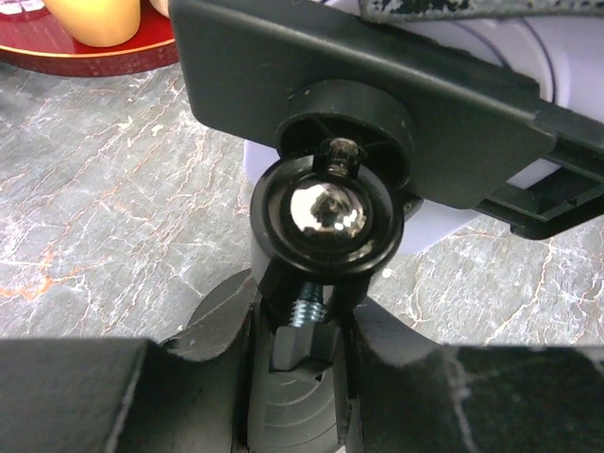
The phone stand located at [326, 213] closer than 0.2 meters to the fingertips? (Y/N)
Y
